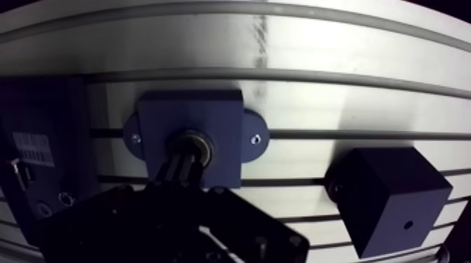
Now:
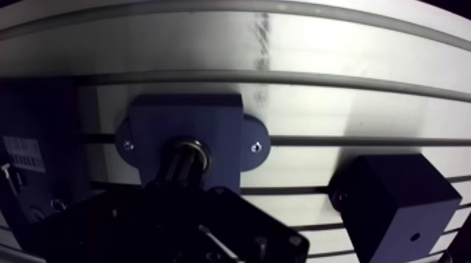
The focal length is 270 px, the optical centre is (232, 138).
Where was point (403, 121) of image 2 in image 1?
[395, 115]
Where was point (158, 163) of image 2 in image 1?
[164, 155]
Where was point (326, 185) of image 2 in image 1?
[322, 176]
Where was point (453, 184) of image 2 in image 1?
[446, 177]
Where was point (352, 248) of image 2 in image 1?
[349, 240]
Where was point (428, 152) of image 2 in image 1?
[420, 145]
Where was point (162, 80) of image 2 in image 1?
[167, 77]
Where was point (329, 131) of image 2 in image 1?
[324, 125]
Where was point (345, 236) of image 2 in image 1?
[342, 228]
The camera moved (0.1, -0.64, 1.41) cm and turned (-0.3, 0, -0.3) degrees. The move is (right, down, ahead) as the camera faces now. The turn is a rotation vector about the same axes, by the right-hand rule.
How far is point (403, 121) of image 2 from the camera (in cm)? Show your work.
In image 1: (395, 115)
Lens distortion: too large to triangulate
Depth by eye: about 19.8 cm
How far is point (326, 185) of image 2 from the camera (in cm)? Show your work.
In image 1: (322, 176)
Lens distortion: too large to triangulate
Depth by eye: about 22.7 cm
